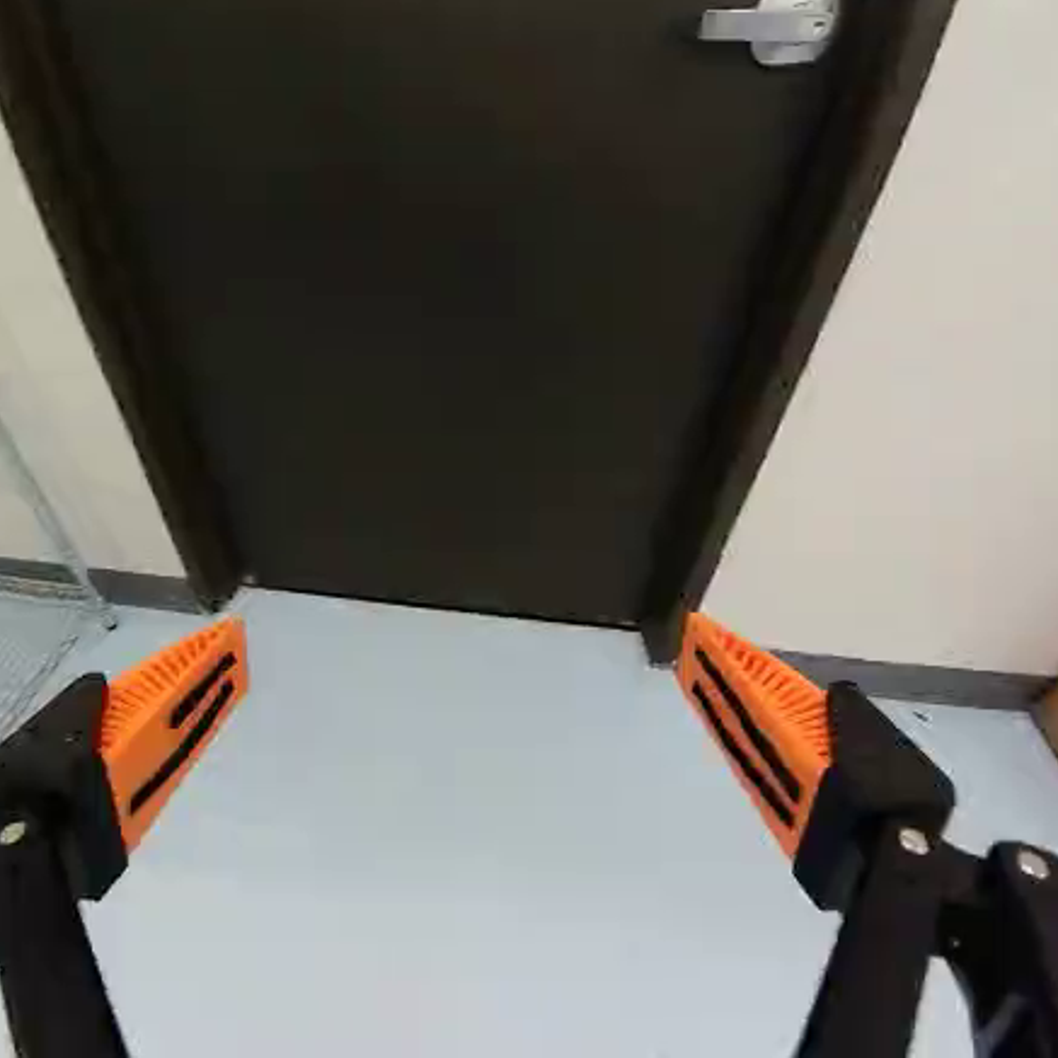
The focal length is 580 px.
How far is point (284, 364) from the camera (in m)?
0.906
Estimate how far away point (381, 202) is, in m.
0.730
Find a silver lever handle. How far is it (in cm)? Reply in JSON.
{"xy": [773, 20], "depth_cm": 53.8}
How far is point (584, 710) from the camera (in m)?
1.030
